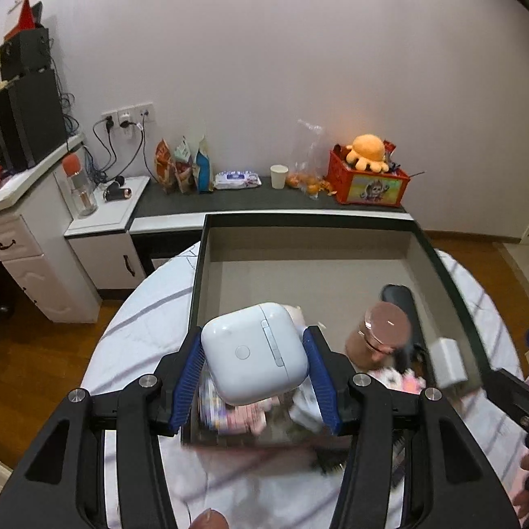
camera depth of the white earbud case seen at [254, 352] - 9.7 cm.
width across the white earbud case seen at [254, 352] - 4.1 cm.
